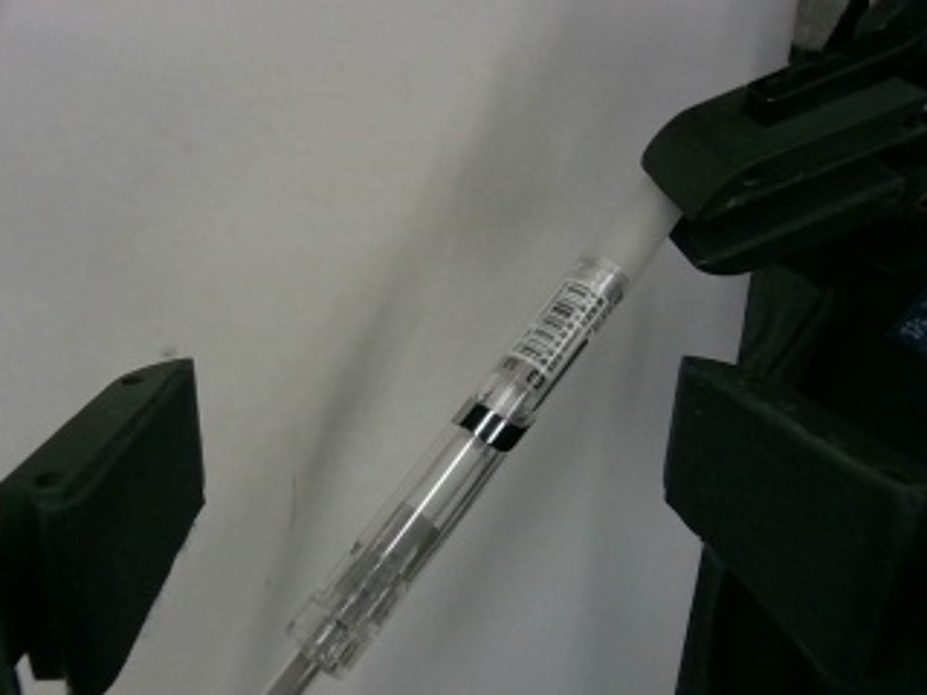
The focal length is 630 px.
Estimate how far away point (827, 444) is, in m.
0.071
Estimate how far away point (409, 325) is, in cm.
18.8
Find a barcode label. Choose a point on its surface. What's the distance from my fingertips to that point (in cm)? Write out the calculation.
Where the fingertips would meet: pixel (438, 389), depth ≈ 11.4 cm
Barcode label: pixel (577, 308), depth ≈ 11.4 cm
Ahead = object depth - fingertip depth = 11.4 - 11.4 = 0.0 cm
Right of the fingertips ≈ 2.6 cm
Down from the fingertips ≈ -1.5 cm
Distance = sqrt(ahead^2 + right^2 + down^2) = sqrt(0.0^2 + 2.6^2 + (-1.5)^2) = 3.0 cm
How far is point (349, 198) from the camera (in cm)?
19.8
